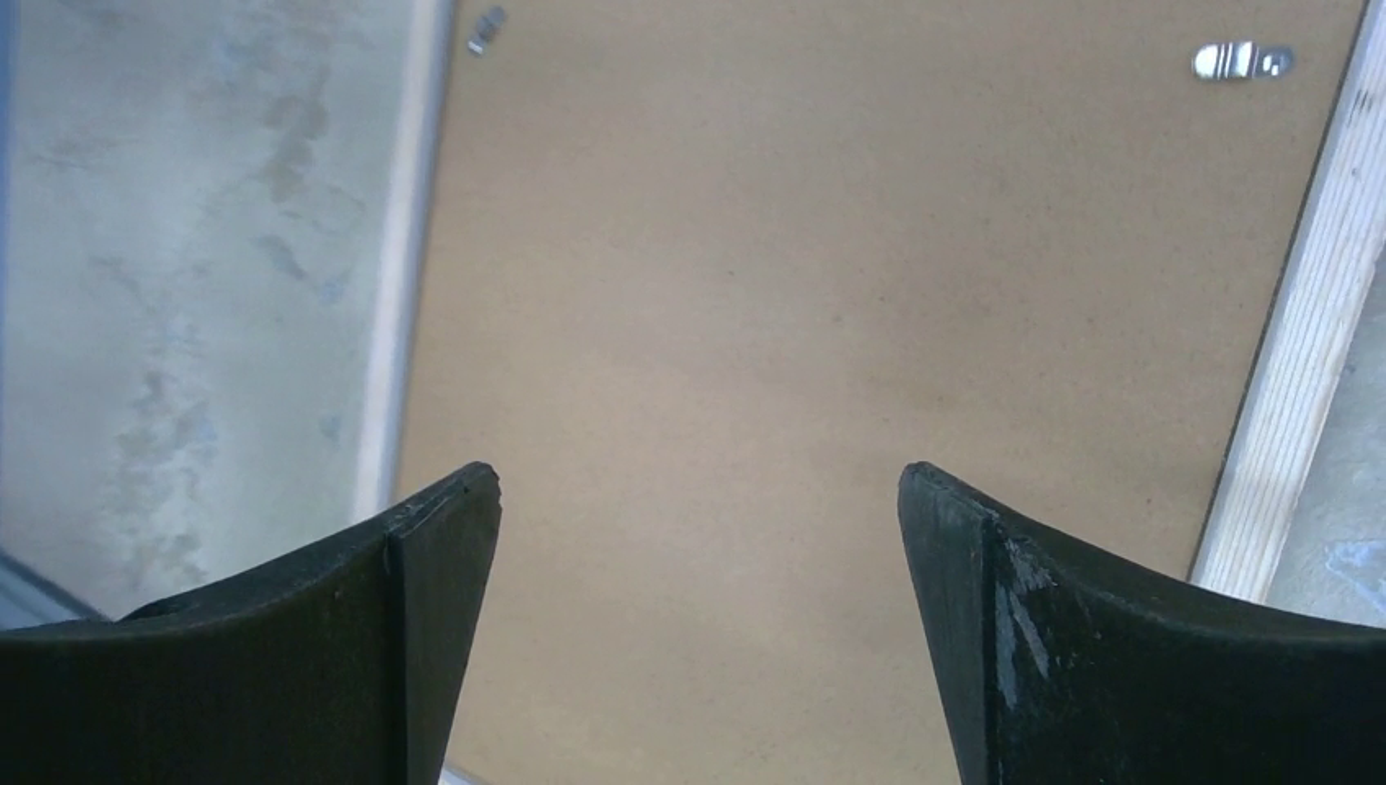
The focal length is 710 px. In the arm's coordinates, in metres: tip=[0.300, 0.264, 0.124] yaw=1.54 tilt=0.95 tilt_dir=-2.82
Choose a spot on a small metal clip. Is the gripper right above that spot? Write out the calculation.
Small metal clip: at (1225, 61)
Spot straight below the gripper: (841, 439)
Error right in the image ≈ 0.110 m
Error up in the image ≈ 0.109 m
Image right, in the arm's axes = (cos(yaw), sin(yaw)) = (cos(1.54), sin(1.54)) = (0.031, 1.000)
Image up, in the arm's axes = (-sin(yaw), cos(yaw)) = (-1.000, 0.031)
Move = error right × image right + error up × image up = 0.110 × (0.031, 1.000) + 0.109 × (-1.000, 0.031) = (-0.106, 0.113) m
New position = tip + move = (0.300, 0.264) + (-0.106, 0.113) = (0.194, 0.377) m
Distance to move = √((-0.106)² + 0.113²) = 0.155 m
Lined up (within 0.02 m)? 0.155 ≥ 0.02, so no
